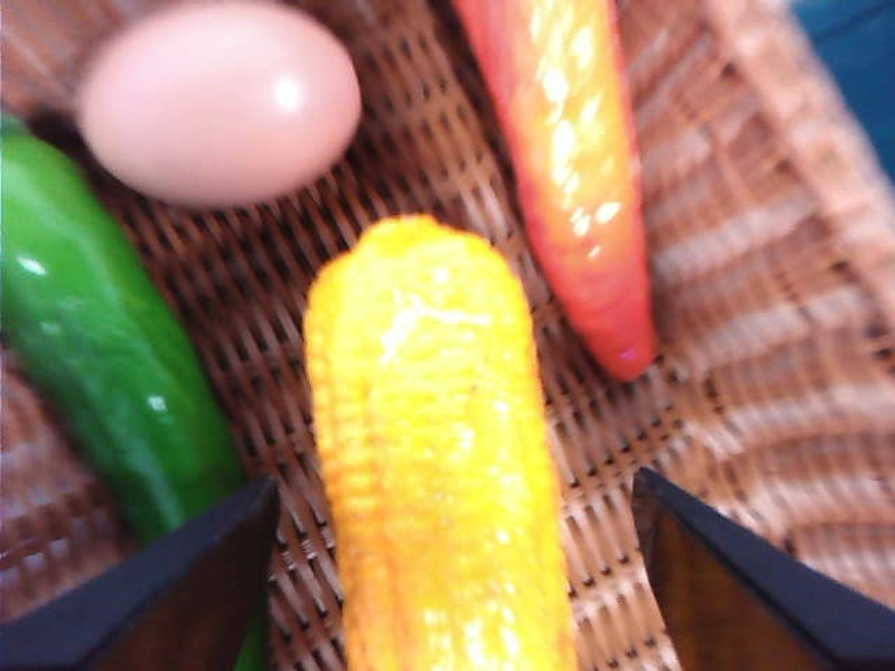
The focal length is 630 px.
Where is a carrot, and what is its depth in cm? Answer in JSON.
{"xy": [575, 168], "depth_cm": 14.2}
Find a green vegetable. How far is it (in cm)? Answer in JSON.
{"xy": [98, 362], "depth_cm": 13.6}
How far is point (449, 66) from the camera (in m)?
0.178
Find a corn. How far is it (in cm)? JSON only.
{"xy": [434, 463], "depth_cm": 11.8}
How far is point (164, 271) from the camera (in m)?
0.164
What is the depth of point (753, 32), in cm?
12.8
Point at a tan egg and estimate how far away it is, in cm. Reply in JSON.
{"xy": [216, 102], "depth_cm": 13.6}
